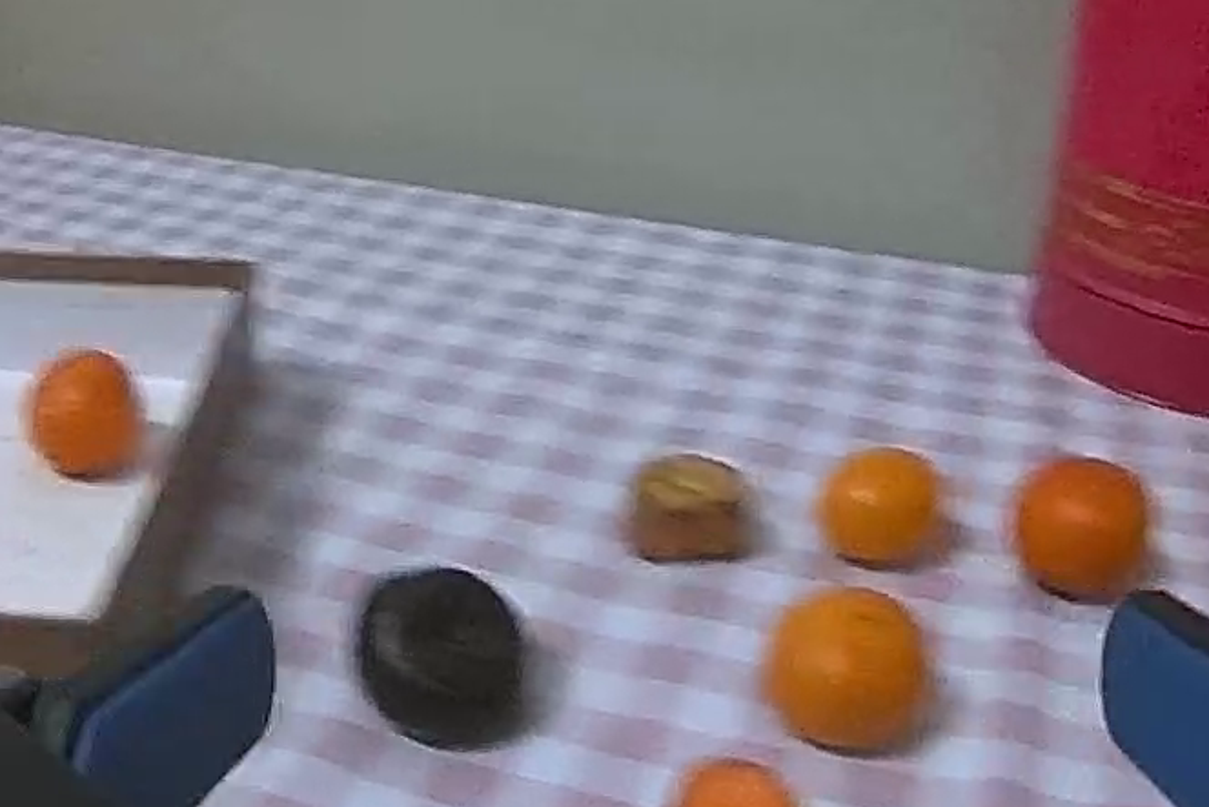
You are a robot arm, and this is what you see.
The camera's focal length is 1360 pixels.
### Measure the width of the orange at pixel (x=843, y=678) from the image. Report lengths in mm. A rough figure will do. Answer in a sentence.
In reality, the orange at pixel (x=843, y=678) is 38mm wide.

